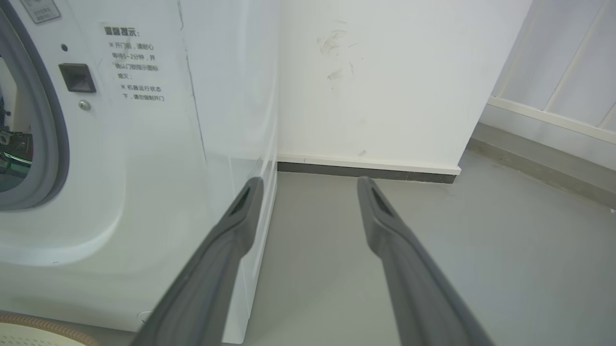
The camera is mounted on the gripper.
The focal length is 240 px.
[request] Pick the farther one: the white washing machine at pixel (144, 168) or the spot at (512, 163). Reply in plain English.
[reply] Checking the white washing machine at pixel (144, 168) against the spot at (512, 163), the farther from the camera turns out to be the spot at (512, 163).
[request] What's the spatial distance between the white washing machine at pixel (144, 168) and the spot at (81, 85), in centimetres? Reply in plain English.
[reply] The vector from the white washing machine at pixel (144, 168) to the spot at (81, 85) has a length of 8.2cm.
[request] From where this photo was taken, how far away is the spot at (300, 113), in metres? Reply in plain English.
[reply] The spot at (300, 113) appears at a camera distance of 0.824m.
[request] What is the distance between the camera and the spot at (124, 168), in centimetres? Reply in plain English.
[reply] The distance from the camera to the spot at (124, 168) is 20.7cm.
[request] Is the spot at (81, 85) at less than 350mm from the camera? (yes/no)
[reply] Yes.
